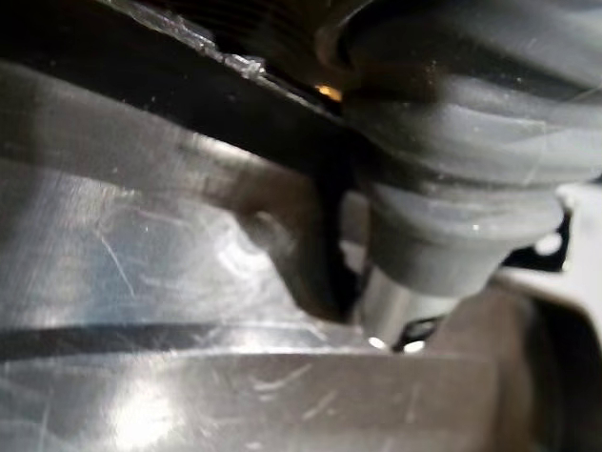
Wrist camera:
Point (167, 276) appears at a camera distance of 9 centimetres.
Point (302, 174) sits 11 centimetres from the camera.
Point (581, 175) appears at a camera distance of 6 centimetres.
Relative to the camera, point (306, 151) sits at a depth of 11 centimetres.
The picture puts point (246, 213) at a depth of 10 centimetres.
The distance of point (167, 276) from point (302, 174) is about 6 centimetres.
